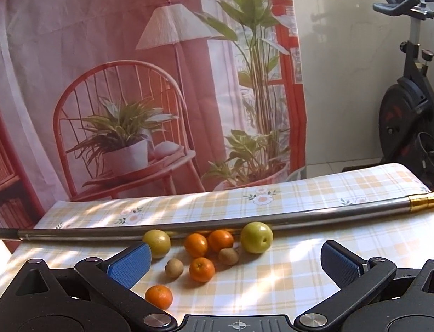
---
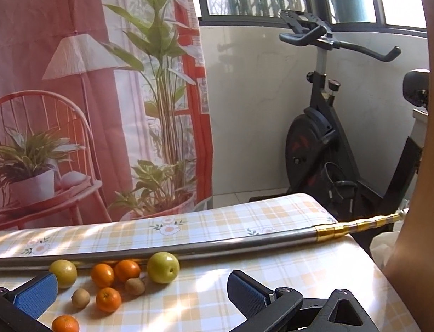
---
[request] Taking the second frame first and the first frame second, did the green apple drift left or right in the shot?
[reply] right
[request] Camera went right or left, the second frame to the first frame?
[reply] left
